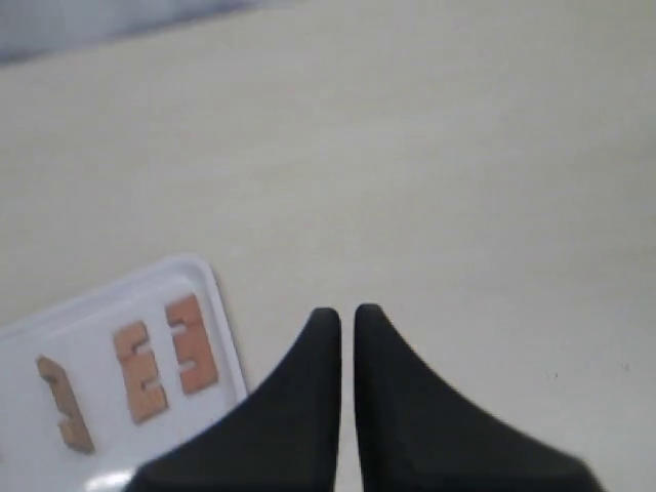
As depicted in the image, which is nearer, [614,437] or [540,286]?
[614,437]

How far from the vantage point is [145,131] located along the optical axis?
0.54m

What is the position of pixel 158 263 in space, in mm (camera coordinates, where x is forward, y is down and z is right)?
(438, 33, -146)

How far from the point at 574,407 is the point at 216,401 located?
24.7 centimetres

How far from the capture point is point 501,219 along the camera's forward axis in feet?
1.39

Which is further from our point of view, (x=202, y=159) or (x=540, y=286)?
(x=202, y=159)

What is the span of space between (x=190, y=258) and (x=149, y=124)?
0.635 ft

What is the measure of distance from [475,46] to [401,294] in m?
0.30

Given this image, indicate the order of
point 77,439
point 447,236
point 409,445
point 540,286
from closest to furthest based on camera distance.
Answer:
point 409,445 → point 77,439 → point 540,286 → point 447,236

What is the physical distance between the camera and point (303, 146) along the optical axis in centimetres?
49.9

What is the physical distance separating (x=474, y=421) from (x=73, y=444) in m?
0.36

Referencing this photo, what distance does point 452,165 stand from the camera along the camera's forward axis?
0.46m

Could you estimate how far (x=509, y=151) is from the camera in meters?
0.46

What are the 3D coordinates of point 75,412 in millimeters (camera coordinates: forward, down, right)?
(376, 138, -186)

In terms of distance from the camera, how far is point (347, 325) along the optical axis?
391mm

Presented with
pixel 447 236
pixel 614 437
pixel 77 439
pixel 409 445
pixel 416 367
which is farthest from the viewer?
pixel 447 236

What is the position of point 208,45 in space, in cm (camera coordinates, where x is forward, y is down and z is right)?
(60.7, -21.6, -14.1)

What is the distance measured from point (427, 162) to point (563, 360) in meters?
0.20

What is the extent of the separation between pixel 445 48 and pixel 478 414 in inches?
20.93

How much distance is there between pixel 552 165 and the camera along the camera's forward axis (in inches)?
17.51

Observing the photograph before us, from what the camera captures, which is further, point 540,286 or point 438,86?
point 438,86

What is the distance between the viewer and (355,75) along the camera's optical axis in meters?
0.54

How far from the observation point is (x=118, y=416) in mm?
378
